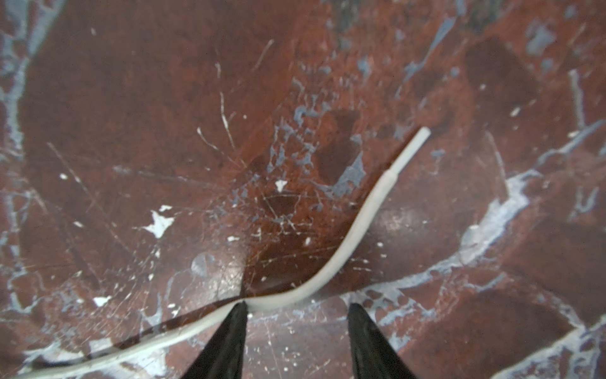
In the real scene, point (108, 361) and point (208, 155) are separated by 11.8 cm, point to point.
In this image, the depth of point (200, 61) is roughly 6.9 cm.
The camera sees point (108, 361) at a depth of 10.9 cm.
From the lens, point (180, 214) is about 8.5 cm away.
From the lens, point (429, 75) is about 7.0 cm away.
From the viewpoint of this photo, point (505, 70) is 6.9 cm away.
